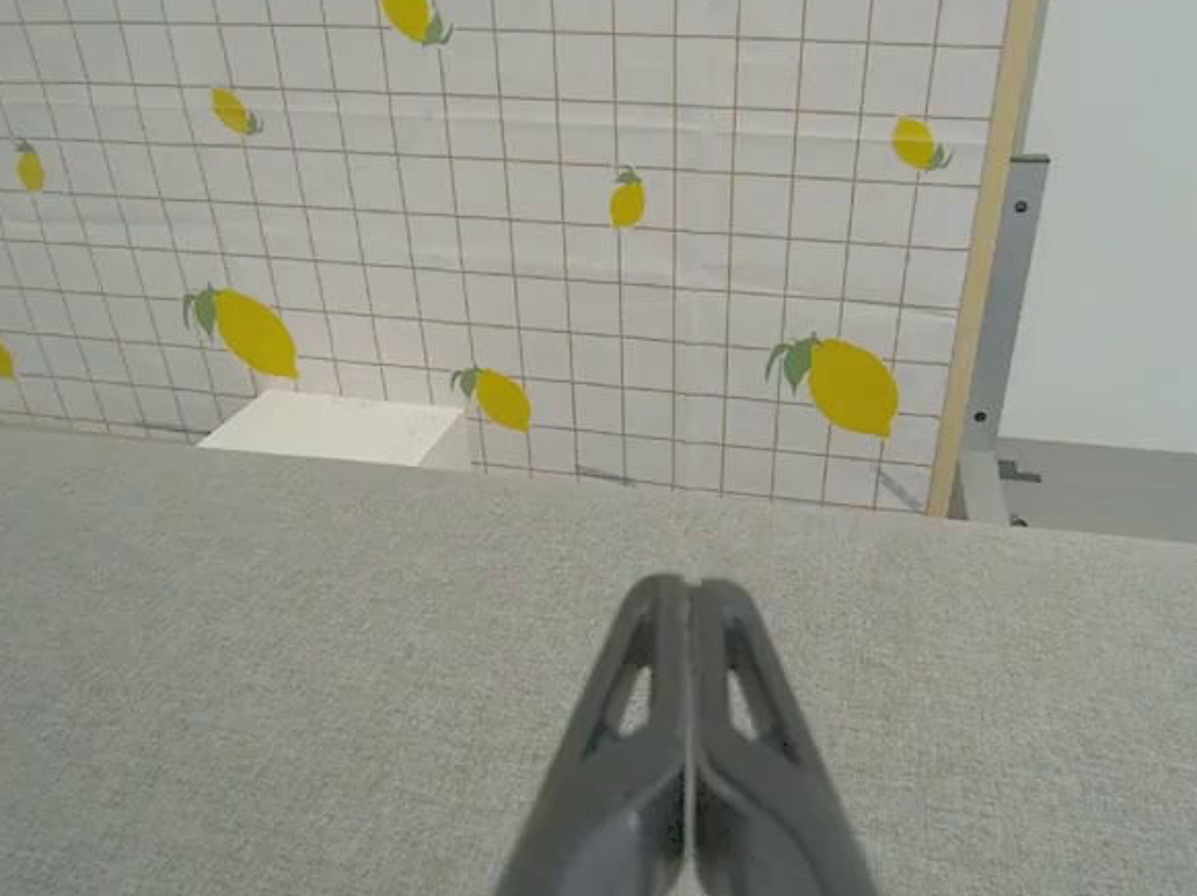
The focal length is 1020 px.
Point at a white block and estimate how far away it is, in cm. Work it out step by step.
Pixel: (317, 426)
Endpoints: (231, 417), (467, 439)
Size in pixels = sqrt((467 - 231)^2 + (439 - 417)^2) = 237 px
Physical size ≈ 24.1 cm
Distance = focal length * physical size / size in pixels = 1020 * 24.1 / 237 = 103.7 cm
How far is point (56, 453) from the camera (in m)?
0.482
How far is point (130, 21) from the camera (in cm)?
88.5
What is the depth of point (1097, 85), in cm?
90.6
